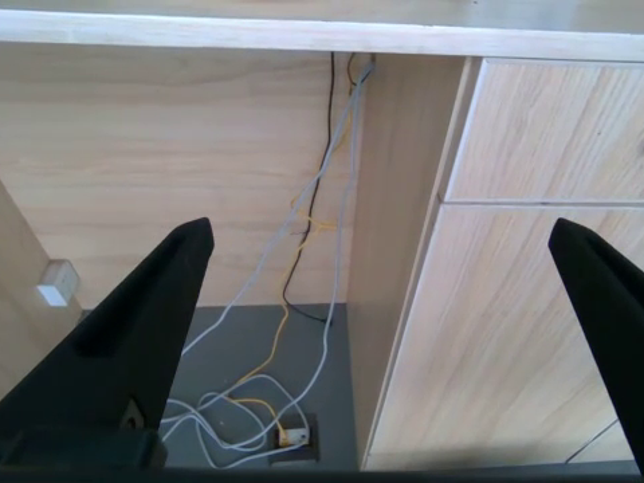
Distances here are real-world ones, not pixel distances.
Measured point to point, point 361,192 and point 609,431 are 589mm apart.
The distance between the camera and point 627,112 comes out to 306mm.
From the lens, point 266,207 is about 937mm away.
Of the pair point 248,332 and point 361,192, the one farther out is point 248,332.
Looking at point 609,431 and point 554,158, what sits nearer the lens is point 554,158.
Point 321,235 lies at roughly 993mm from the camera.
